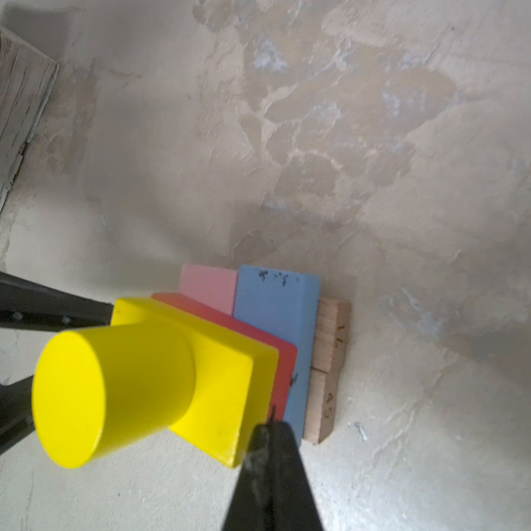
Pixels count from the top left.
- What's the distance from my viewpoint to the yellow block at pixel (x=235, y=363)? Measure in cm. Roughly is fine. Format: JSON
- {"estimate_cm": 10}
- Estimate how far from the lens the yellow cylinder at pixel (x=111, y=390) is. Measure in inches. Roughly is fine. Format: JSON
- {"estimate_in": 3}
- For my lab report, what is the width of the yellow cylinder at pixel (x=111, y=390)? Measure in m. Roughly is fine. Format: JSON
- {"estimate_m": 0.03}
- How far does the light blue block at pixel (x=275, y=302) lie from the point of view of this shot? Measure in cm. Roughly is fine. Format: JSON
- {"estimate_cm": 13}
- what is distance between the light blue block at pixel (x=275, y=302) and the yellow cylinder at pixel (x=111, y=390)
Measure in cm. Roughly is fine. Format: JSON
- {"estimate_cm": 6}
